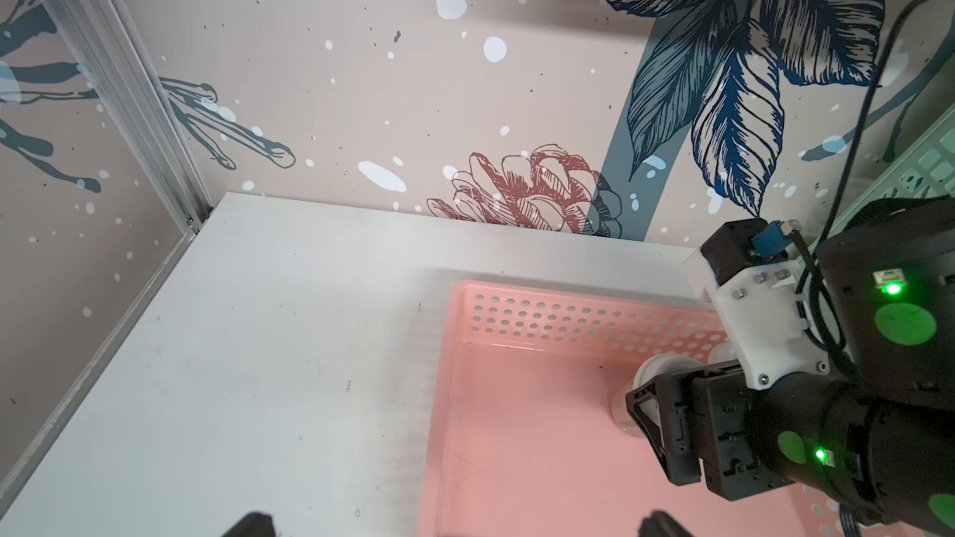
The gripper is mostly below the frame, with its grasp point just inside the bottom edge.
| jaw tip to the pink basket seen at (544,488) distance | 11.0 inches |
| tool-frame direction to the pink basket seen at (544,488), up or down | down |
